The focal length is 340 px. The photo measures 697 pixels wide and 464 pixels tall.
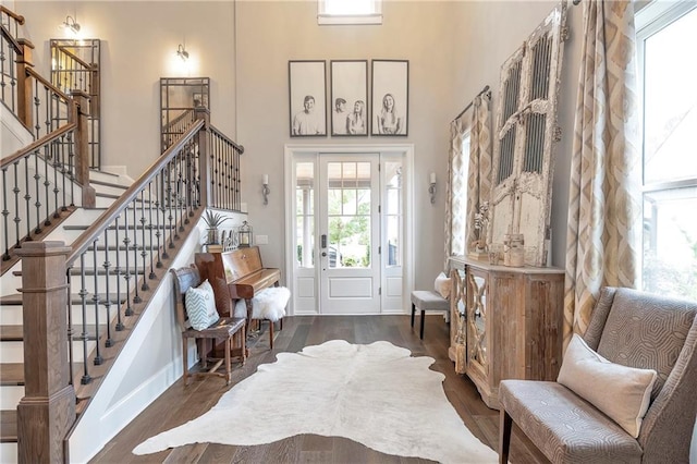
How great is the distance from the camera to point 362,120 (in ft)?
16.8

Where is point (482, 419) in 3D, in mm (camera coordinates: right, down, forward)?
(900, 1256, 2307)

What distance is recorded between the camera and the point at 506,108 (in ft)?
10.5

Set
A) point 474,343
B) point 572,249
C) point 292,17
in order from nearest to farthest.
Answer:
1. point 572,249
2. point 474,343
3. point 292,17

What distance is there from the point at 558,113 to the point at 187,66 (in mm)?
4927

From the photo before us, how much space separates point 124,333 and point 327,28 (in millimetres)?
4753

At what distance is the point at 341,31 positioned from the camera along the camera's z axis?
16.7ft

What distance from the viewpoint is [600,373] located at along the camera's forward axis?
1.52 meters

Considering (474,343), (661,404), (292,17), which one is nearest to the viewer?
(661,404)

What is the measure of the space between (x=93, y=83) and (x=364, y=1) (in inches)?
164

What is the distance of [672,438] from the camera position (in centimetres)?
130

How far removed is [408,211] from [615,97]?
3320mm

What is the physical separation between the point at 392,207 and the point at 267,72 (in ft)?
8.96

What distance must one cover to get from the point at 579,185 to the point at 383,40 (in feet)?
13.3

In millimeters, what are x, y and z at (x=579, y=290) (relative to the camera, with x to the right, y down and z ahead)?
(1339, 337, 1996)

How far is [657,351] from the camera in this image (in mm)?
1451

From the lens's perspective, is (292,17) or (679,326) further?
(292,17)

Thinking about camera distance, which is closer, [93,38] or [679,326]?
[679,326]

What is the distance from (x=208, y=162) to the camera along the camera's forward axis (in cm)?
383

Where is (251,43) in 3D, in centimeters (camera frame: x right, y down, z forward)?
(-144, -279, 509)

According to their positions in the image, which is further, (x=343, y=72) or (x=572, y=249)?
(x=343, y=72)

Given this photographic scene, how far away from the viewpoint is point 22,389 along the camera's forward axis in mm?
2029

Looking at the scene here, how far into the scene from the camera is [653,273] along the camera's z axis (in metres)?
1.90
